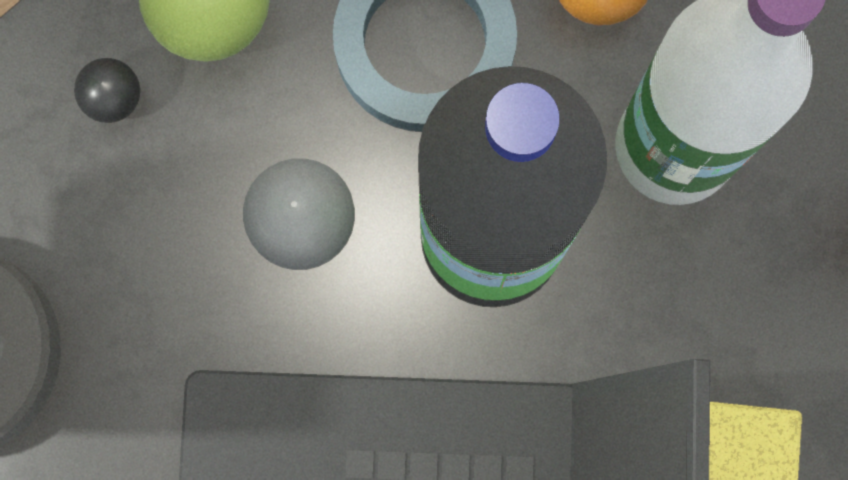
How far from the camera would you say the ball located at (107, 90) is? [inches] Answer in a sentence.

As far as I can tell, the ball located at (107, 90) is 35.7 inches from the camera.

Measure the straight-line distance from the bottle located at (715, 95) to the ball located at (107, 90). [inches] Answer in a sentence.

The 3D distance between the bottle located at (715, 95) and the ball located at (107, 90) comes to 14.8 inches.

what depth is point (341, 139) at
[inches] Answer in a sentence.

Seen from the camera, point (341, 139) lies at a depth of 37.0 inches.

Distance from point (41, 297) to point (385, 219)? [inches] Answer in a sentence.

In the real scene, point (385, 219) and point (41, 297) are separated by 8.4 inches, point to point.

Tell me the distance from the viewpoint to the bottle located at (715, 95). [inches] Answer in a sentence.

The bottle located at (715, 95) is at a depth of 28.7 inches.

Please estimate how far point (3, 262) lies from point (334, 262). [inches] Answer in a sentence.

Measured in 3D, the distance from point (3, 262) to point (334, 262) is 7.8 inches.

Is point (266, 445) less than 60 inches from the camera? Yes or no?

yes

